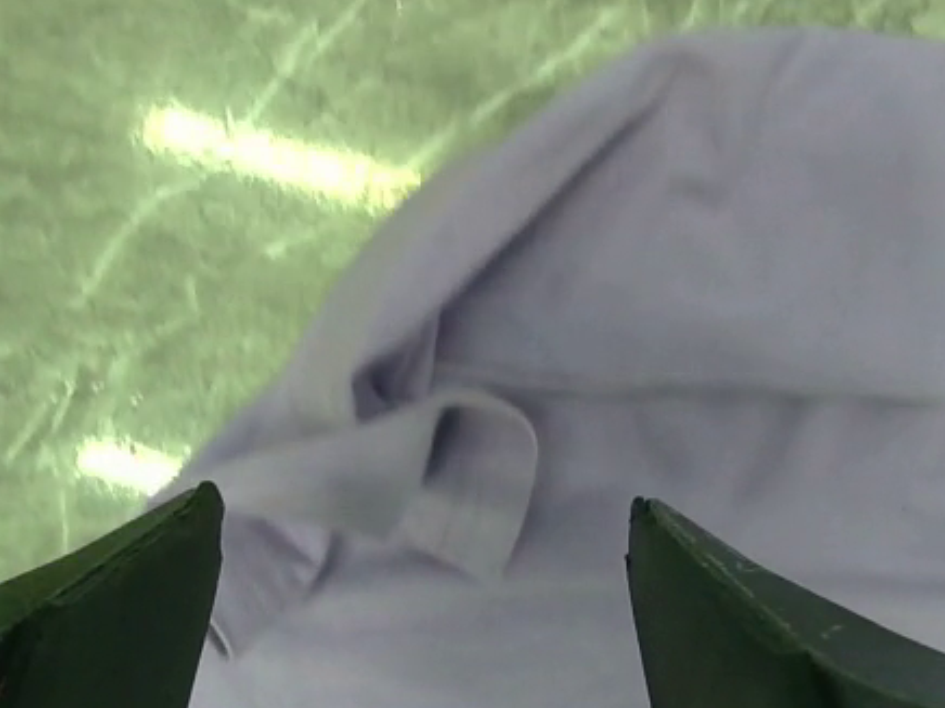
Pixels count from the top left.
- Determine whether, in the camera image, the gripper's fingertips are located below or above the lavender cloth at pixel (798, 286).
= below
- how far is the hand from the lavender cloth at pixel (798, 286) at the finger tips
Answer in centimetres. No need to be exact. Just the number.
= 17
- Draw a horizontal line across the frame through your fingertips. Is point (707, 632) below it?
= yes
